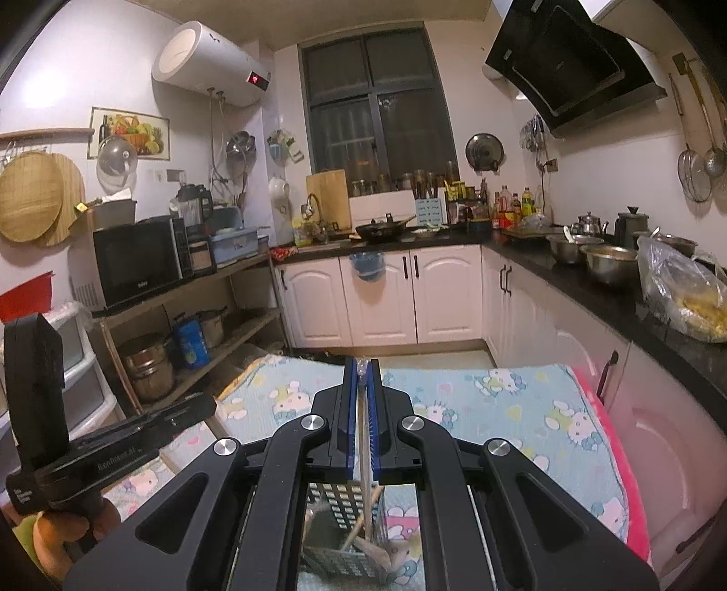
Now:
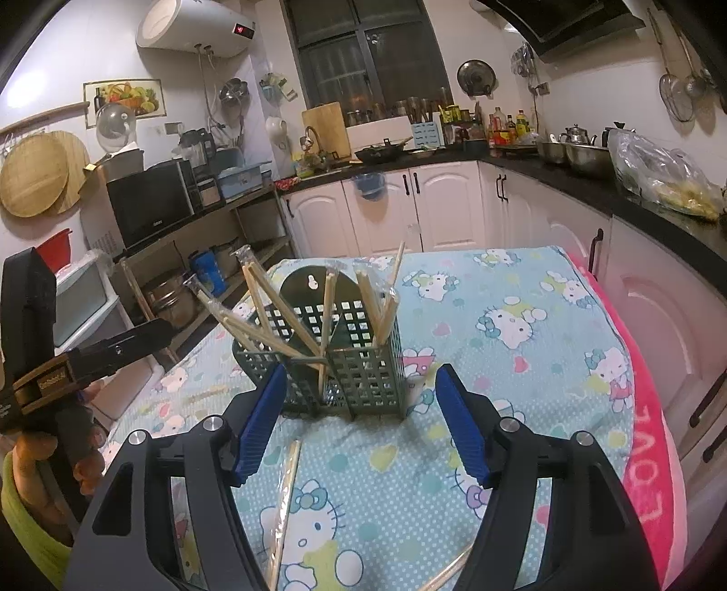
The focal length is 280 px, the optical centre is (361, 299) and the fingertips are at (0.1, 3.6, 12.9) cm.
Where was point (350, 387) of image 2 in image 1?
[326, 549]
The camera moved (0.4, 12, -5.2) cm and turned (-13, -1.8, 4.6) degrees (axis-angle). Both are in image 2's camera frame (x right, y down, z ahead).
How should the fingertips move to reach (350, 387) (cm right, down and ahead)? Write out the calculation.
Match in image 1: (326, 549)
Lens distortion: too large to triangulate
Estimated depth: about 28.5 cm
Right of the camera: about -1.1 cm
Down from the camera: about 9.2 cm
From the fingertips = (right, down, depth) - fingertips = (-1.1, 9.2, 28.5) - (0.1, 3.6, 12.9) = (-1.2, 5.6, 15.6) cm
If I closed now, would that point be between the fingertips? no
